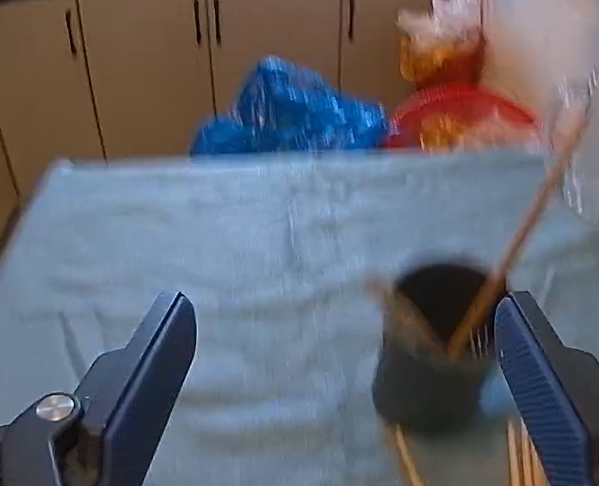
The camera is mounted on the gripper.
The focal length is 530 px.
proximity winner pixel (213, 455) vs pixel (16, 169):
pixel (213, 455)
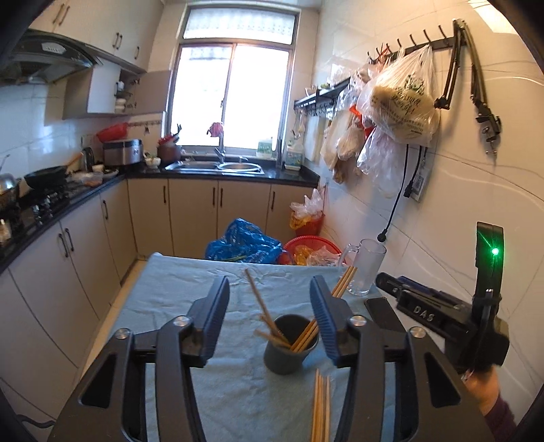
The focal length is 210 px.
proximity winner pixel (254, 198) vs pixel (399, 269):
pixel (399, 269)
